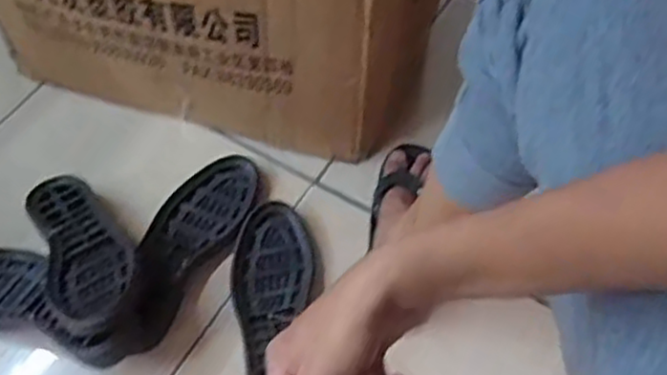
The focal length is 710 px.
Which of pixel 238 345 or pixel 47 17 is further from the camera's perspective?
pixel 47 17

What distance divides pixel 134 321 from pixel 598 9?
0.515 meters

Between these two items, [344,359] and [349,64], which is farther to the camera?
[349,64]

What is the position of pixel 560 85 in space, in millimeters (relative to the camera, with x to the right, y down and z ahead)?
(141, -63, 446)

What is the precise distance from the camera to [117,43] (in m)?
0.867

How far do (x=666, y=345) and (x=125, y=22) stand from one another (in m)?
0.669

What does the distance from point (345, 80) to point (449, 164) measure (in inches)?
10.23

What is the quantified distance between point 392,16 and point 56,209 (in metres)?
0.451

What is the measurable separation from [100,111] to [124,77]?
8.4cm

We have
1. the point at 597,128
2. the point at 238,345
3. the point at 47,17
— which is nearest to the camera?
the point at 597,128

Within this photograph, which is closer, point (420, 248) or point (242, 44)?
point (420, 248)

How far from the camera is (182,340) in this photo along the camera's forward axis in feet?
2.634

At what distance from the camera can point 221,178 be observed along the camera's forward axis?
891mm

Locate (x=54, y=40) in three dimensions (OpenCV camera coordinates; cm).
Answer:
(-36.0, -18.9, 92.3)

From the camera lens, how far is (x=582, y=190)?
35.5cm

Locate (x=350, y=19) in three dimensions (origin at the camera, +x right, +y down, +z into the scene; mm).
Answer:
(18, -177, 755)

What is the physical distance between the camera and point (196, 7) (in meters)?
0.776

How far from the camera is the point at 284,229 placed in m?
0.861

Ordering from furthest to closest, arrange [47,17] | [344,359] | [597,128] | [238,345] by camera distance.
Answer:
[47,17], [238,345], [597,128], [344,359]

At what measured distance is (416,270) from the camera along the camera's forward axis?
14.60 inches

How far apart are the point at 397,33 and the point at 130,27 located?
30.9 cm

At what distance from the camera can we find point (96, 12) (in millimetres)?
829

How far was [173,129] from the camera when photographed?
976 millimetres
